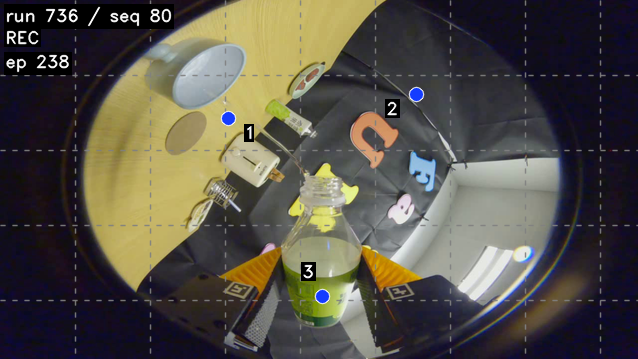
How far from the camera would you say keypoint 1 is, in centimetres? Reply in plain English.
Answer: I'd estimate 37.9 centimetres.
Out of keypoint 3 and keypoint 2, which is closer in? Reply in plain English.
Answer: It's keypoint 3.
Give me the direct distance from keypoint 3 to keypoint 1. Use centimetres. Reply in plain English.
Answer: Somewhere around 51.3 centimetres.
